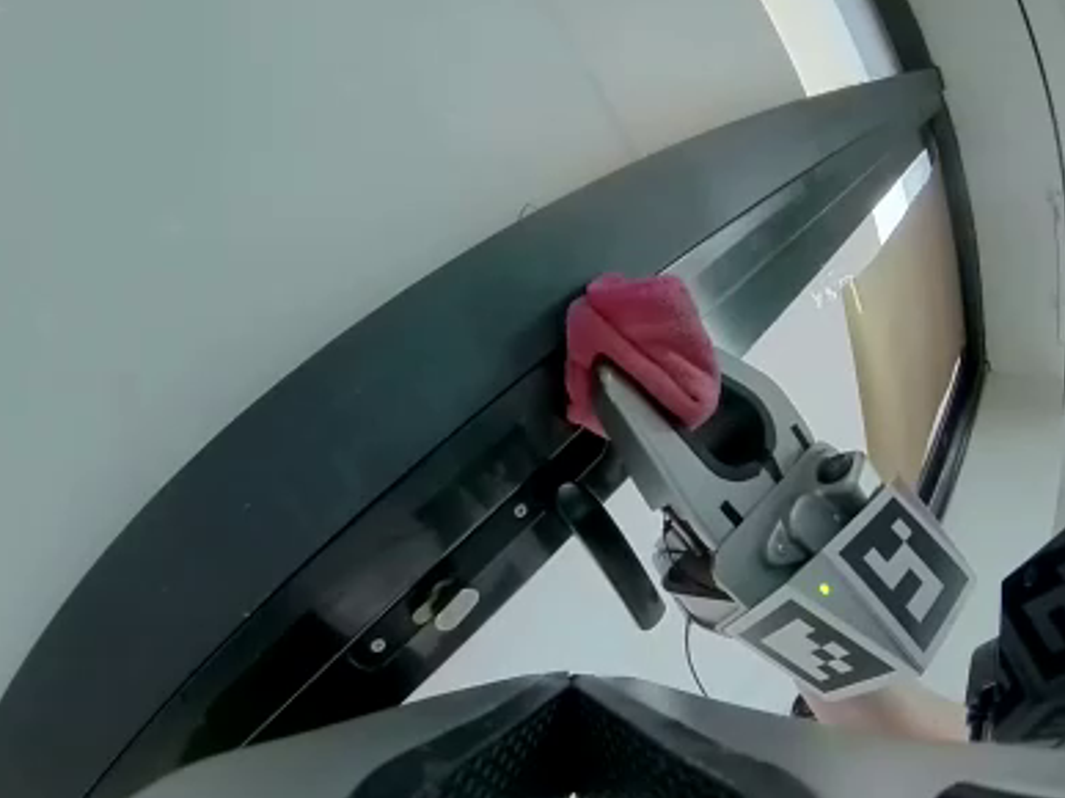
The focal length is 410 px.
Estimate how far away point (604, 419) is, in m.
0.200
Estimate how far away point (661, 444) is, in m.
0.185
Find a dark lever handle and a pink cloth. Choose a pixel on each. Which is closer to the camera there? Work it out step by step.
Dark lever handle: pixel (609, 557), depth ≈ 23.2 cm
Pink cloth: pixel (642, 342), depth ≈ 18.6 cm
Depths: 18.6 < 23.2
Closer: pink cloth
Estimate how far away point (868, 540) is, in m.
0.145
